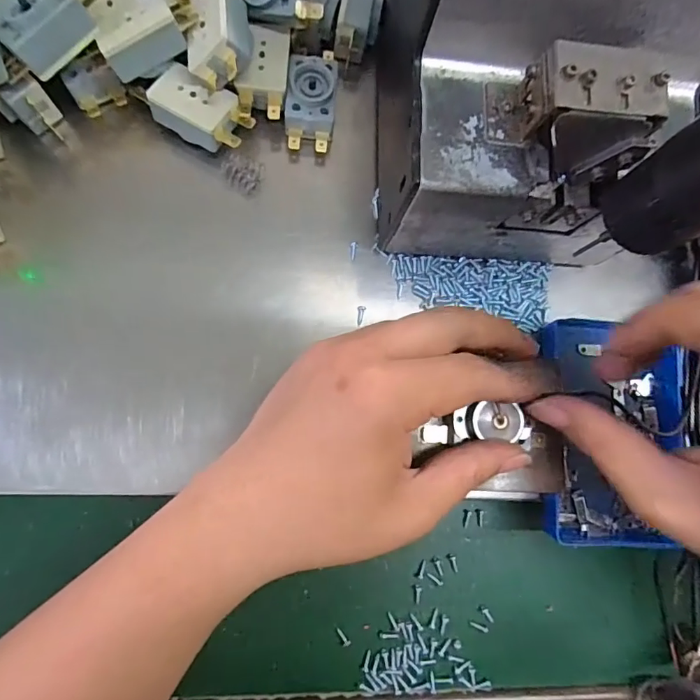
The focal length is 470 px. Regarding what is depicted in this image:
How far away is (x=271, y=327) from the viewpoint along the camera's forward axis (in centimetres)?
24.2

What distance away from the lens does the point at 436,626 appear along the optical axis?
0.252 meters

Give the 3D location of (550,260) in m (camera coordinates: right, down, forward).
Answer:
(0.113, -0.050, 0.267)

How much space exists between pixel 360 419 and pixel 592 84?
0.473 ft

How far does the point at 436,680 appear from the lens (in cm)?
24.9

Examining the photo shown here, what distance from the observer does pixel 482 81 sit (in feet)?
0.624

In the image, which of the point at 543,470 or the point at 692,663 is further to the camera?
the point at 692,663

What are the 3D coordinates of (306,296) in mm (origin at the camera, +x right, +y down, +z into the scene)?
(-23, -28, 249)

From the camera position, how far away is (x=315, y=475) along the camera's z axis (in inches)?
6.77

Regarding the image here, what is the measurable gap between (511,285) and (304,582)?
0.637 ft

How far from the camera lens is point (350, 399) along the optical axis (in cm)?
16.8

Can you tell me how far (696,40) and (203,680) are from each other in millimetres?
348

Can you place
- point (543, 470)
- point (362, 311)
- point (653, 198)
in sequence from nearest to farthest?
1. point (653, 198)
2. point (543, 470)
3. point (362, 311)

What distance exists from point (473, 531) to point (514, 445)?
84mm

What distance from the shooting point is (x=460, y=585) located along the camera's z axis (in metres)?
0.257

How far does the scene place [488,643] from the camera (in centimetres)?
25.4

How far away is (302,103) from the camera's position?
247 millimetres

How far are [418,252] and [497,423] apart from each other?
0.338 ft

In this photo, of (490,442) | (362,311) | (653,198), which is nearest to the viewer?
(653,198)

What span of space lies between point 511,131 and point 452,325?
0.262 feet

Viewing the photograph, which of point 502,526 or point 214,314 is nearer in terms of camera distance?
point 214,314

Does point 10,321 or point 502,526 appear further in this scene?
point 502,526

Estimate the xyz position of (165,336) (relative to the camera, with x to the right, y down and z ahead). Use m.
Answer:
(-0.089, -0.007, 0.229)
